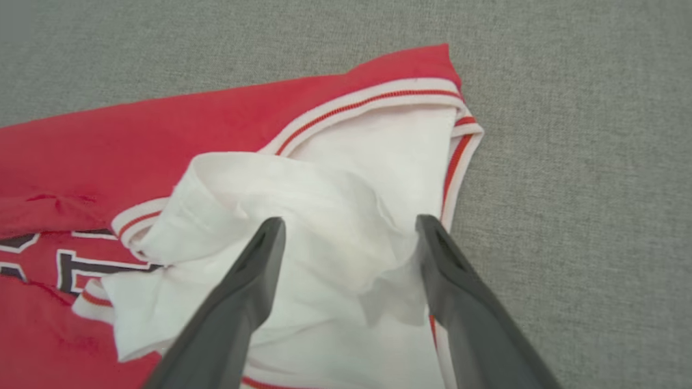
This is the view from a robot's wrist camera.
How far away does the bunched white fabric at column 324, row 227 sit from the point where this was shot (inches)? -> About 4.8 inches
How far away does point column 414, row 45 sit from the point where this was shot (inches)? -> About 7.1 inches
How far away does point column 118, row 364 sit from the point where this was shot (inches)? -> About 5.5 inches
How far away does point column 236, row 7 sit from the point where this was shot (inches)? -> About 8.0 inches
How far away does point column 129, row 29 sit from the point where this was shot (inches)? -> About 8.1 inches
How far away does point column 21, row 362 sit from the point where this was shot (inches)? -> About 5.7 inches
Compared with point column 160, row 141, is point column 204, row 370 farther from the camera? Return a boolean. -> False
